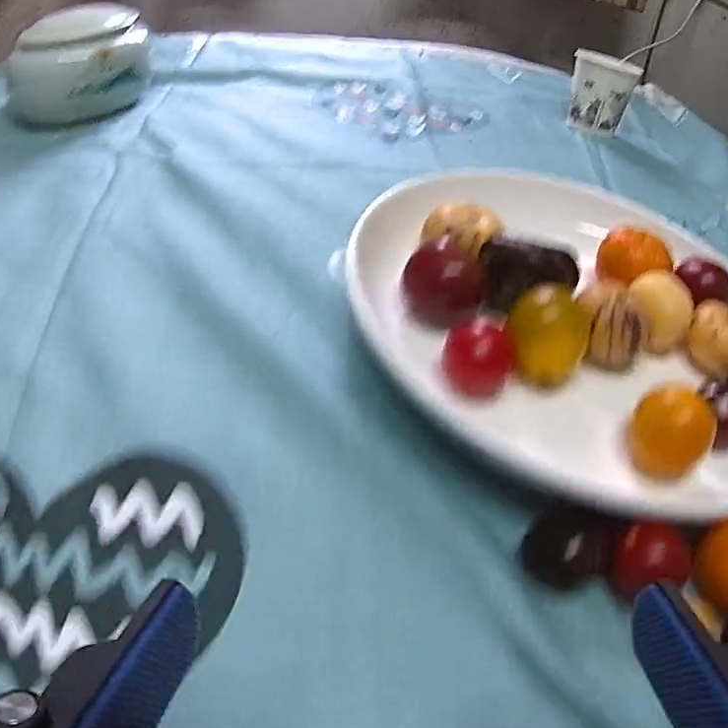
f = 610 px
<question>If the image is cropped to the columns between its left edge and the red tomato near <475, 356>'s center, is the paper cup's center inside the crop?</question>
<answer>no</answer>
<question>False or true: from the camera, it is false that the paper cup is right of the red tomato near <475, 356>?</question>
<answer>false</answer>
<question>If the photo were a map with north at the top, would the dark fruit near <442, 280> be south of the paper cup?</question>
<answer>yes</answer>
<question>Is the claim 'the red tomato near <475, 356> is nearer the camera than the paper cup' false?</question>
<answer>no</answer>
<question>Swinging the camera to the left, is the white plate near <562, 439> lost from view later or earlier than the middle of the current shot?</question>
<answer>earlier</answer>
